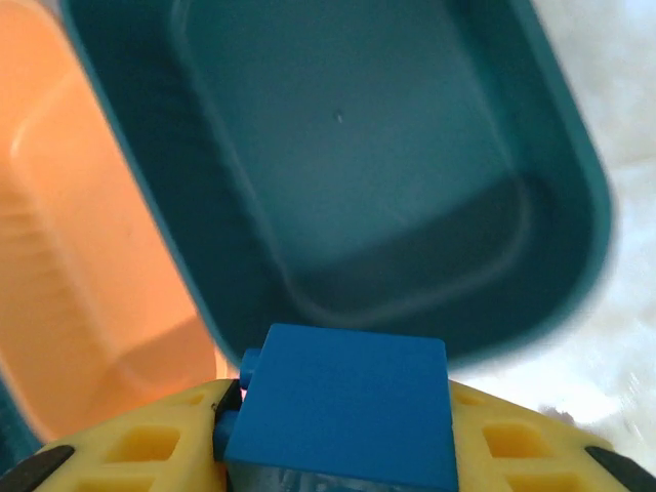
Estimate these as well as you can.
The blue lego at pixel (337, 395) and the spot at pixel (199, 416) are 0.024 meters apart.
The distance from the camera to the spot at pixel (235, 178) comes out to 0.228 meters.
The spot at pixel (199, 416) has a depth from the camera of 0.069 meters.
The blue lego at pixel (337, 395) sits 0.068 meters from the camera.
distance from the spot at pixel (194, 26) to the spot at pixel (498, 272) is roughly 0.210 meters
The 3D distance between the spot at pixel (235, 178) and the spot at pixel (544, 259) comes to 0.162 meters.
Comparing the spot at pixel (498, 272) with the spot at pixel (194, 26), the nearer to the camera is the spot at pixel (498, 272).
